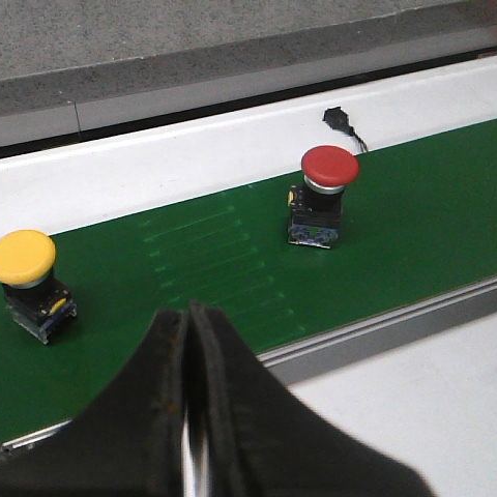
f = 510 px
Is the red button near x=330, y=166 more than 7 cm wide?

No.

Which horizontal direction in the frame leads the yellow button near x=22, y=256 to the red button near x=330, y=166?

Right.

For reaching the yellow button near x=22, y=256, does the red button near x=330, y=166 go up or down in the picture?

Down.

